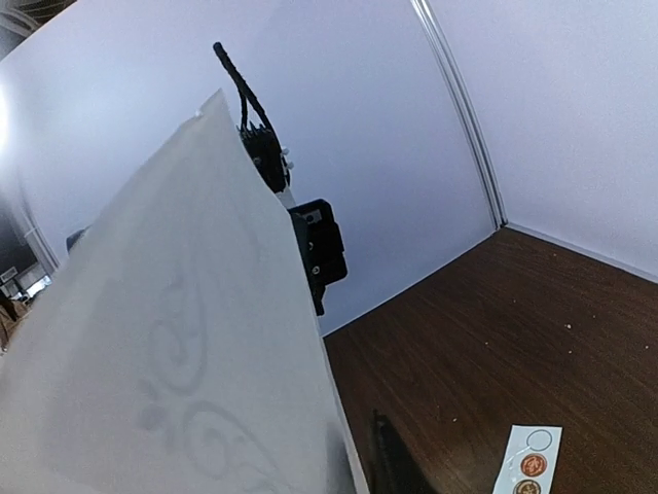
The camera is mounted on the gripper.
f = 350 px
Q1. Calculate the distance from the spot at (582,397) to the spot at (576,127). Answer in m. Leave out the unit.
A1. 0.447

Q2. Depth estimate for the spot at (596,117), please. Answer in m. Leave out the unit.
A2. 0.440

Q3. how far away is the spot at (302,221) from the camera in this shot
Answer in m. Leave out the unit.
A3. 0.259

